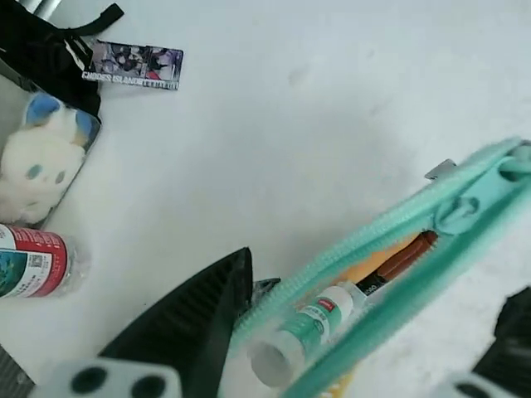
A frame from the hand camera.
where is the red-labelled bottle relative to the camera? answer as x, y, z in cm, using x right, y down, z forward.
-20.3, 5.3, 31.7

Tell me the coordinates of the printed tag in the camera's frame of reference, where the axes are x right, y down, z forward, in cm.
-14.3, -14.0, 39.5

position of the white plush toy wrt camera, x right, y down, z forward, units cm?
-22.1, -3.9, 35.9

